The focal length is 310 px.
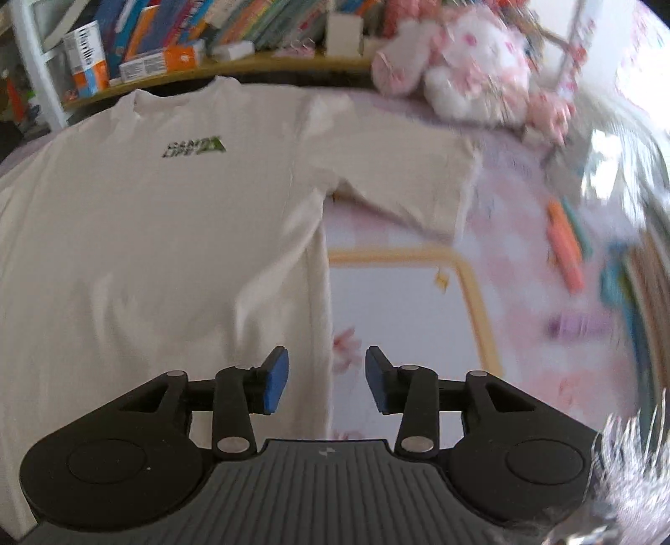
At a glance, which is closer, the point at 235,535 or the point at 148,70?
the point at 235,535

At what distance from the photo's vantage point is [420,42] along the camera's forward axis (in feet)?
1.001

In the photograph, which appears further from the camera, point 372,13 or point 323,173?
point 372,13

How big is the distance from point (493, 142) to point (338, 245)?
28.0cm

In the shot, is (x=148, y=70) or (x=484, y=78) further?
(x=148, y=70)

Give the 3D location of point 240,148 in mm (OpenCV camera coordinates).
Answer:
(-87, -136, 298)

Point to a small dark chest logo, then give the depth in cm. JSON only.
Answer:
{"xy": [195, 148], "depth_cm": 30.2}

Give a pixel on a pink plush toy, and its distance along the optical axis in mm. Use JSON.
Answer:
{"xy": [469, 67], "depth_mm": 292}

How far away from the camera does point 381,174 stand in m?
0.280

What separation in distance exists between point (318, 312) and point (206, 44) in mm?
509

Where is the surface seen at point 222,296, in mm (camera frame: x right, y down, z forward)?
(-67, 11, 201)

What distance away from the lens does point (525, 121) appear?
1.072ft

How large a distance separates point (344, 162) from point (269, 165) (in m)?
0.072

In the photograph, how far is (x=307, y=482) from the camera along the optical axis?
0.151 feet

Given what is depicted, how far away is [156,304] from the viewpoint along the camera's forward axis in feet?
0.640

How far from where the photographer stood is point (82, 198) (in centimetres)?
26.5

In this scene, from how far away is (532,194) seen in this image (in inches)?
11.03

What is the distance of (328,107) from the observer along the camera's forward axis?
1.136ft

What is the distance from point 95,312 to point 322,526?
23.1 centimetres
